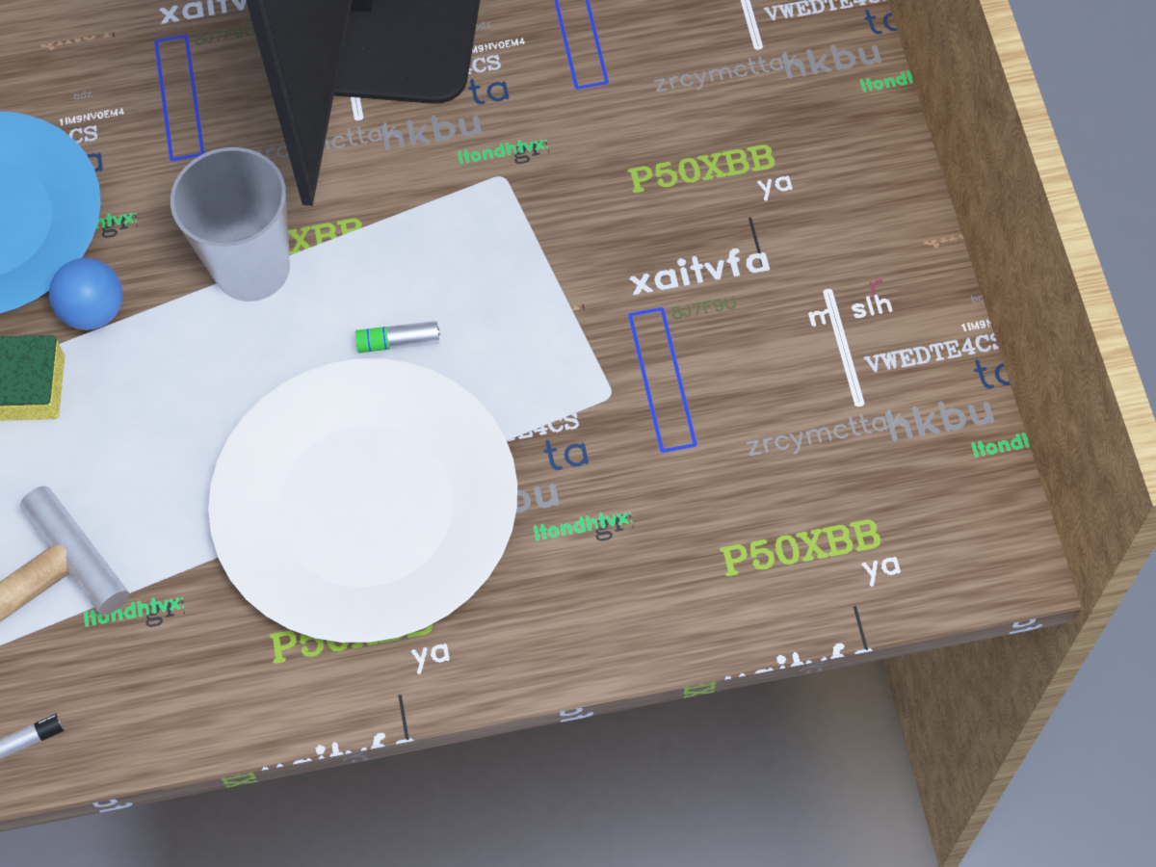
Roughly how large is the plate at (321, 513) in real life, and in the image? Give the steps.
Physical span ≈ 23.3 cm
Edge pixels: (215, 549), (510, 451)
Span in pixels = sqrt((510 - 215)^2 + (549 - 451)^2) = 311 px
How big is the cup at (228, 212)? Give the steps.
Physical span ≈ 12.1 cm
Edge pixels: (225, 148), (234, 297)
Span in pixels = sqrt((234 - 225)^2 + (297 - 148)^2) = 149 px
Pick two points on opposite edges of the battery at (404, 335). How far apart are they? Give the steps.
Physical span ≈ 6.7 cm
Edge pixels: (355, 341), (440, 331)
Span in pixels = sqrt((440 - 355)^2 + (341 - 331)^2) = 86 px
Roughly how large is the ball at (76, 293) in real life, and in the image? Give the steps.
Physical span ≈ 5.5 cm
Edge pixels: (49, 293), (121, 293)
Span in pixels = 121 - 49 = 72 px
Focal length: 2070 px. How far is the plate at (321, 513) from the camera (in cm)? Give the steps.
Depth = focal length * physical span / span in pixels = 2070 * 23.3 / 311 = 155.1 cm
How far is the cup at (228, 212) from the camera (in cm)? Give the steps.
Depth = focal length * physical span / span in pixels = 2070 * 12.1 / 149 = 168.1 cm
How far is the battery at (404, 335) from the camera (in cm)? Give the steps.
Depth = focal length * physical span / span in pixels = 2070 * 6.7 / 86 = 161.3 cm
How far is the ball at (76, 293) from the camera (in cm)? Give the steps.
Depth = focal length * physical span / span in pixels = 2070 * 5.5 / 72 = 158.1 cm
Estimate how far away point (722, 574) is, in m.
1.552
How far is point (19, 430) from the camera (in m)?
1.616
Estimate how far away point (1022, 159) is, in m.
1.473
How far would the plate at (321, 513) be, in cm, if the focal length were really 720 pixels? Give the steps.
Depth = focal length * physical span / span in pixels = 720 * 23.3 / 311 = 53.9 cm
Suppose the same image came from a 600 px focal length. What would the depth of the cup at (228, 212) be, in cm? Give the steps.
Depth = focal length * physical span / span in pixels = 600 * 12.1 / 149 = 48.7 cm
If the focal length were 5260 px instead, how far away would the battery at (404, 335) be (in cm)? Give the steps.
Depth = focal length * physical span / span in pixels = 5260 * 6.7 / 86 = 409.8 cm
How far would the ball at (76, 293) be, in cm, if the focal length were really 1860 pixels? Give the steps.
Depth = focal length * physical span / span in pixels = 1860 * 5.5 / 72 = 142.1 cm
